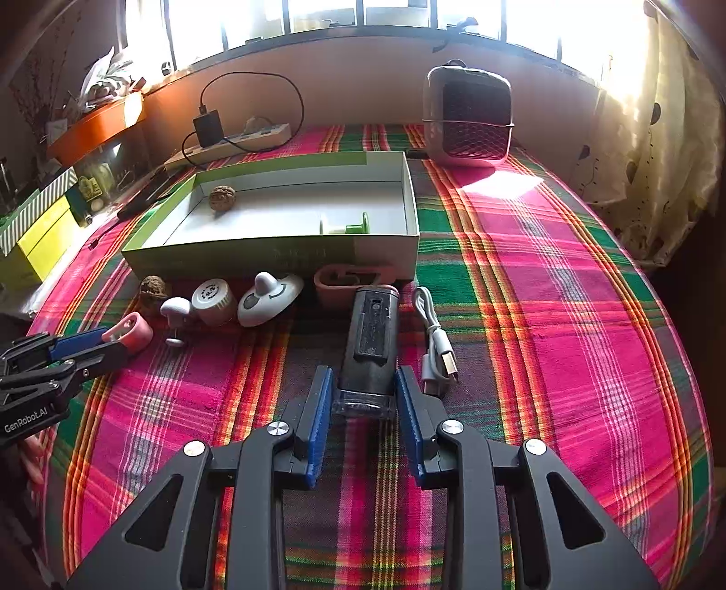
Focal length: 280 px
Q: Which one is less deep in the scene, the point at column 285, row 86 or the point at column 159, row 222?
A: The point at column 159, row 222
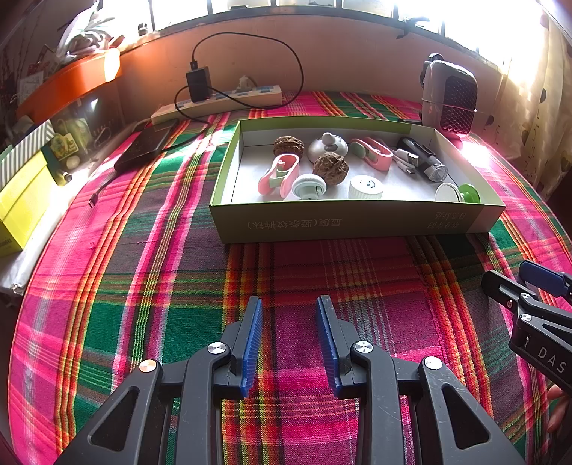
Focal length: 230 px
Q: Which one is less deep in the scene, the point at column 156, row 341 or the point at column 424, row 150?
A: The point at column 156, row 341
